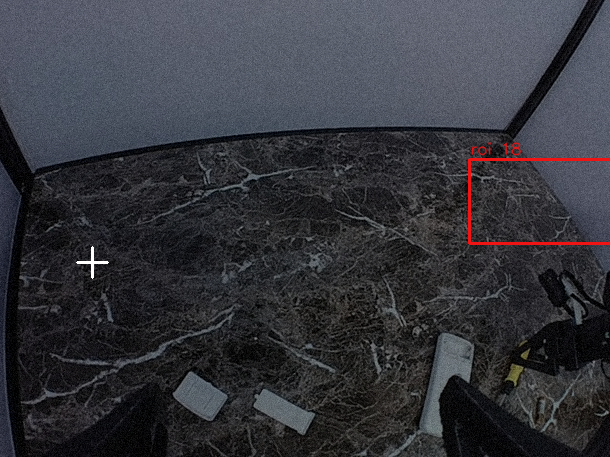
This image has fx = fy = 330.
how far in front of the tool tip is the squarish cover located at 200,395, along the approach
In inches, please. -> 5.5
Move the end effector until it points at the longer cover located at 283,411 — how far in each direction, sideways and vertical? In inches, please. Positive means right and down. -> [-0.7, 8.3]
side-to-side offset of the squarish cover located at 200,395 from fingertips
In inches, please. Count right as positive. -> -4.0
